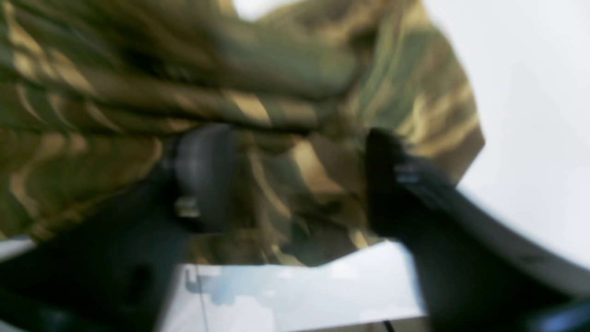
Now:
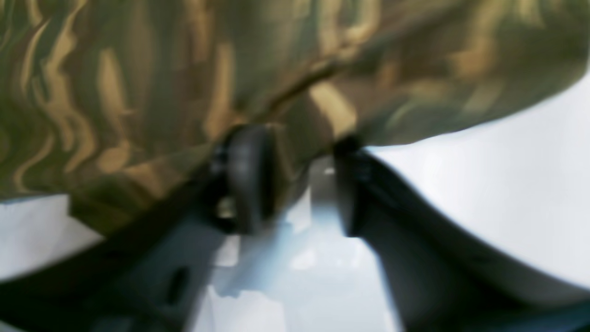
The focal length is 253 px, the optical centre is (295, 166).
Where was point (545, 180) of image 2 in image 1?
[467, 185]
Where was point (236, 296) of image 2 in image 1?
[232, 301]
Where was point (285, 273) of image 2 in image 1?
[274, 275]
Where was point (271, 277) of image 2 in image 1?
[263, 280]
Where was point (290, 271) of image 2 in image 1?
[278, 273]
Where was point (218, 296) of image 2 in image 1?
[215, 303]
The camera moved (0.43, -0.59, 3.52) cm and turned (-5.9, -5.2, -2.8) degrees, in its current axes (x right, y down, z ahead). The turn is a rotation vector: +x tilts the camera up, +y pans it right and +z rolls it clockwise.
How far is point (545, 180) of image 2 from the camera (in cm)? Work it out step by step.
In image 1: (467, 185)
Lens distortion: small
With the camera's turn undone = (467, 185) rotated by (5.9, 5.2, 2.8) degrees = (501, 169)
Disparity in x = 501 - 545 = -44 px
Pixels from centre = 501 - 295 = 206 px
Depth = (focal length * move right - pixels from centre * move ahead) / disparity = (253 * 0.43 - 206 * 3.52) / (-44) = (108.79 - 725.12) / (-44) = -616.33 / (-44) = 14.0 cm
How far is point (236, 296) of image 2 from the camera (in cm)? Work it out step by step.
In image 1: (232, 301)
Lens distortion: small
With the camera's turn undone = (232, 301) rotated by (5.9, 5.2, 2.8) degrees = (253, 265)
Disparity in y = 265 - 296 = -31 px
Pixels from centre = 265 - 166 = 99 px
Depth = (focal length * move down - pixels from centre * move ahead) / disparity = (253 * (-0.59) - 99 * 3.52) / (-31) = (-149.27 - 348.48) / (-31) = -497.75 / (-31) = 16.1 cm
